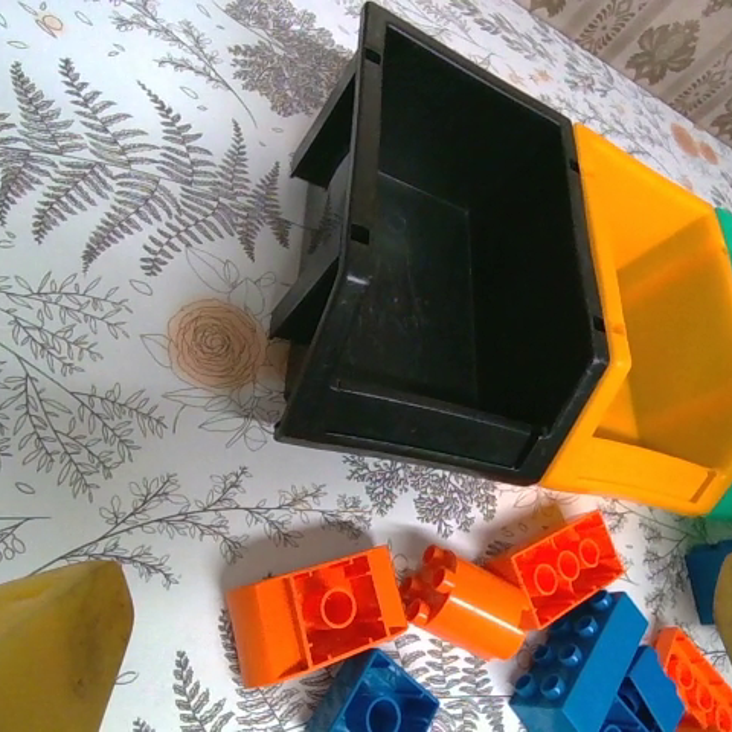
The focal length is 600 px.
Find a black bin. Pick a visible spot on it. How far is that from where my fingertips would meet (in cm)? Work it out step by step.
Where the fingertips would meet: pixel (423, 584), depth ≈ 9.4 cm
Black bin: pixel (439, 313), depth ≈ 30.8 cm
Ahead = object depth - fingertip depth = 30.8 - 9.4 = 21.4 cm
Right of the fingertips ≈ 1.2 cm
Down from the fingertips ≈ -6.2 cm
Distance = √(ahead² + right² + down²) = √(21.4² + 1.2² + (-6.2)²) = 22.3 cm
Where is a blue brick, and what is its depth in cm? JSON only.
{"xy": [568, 693], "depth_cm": 22.9}
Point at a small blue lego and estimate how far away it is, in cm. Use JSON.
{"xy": [706, 557], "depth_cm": 33.7}
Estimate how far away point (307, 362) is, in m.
0.197
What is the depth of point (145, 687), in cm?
18.3
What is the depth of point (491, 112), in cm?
28.9
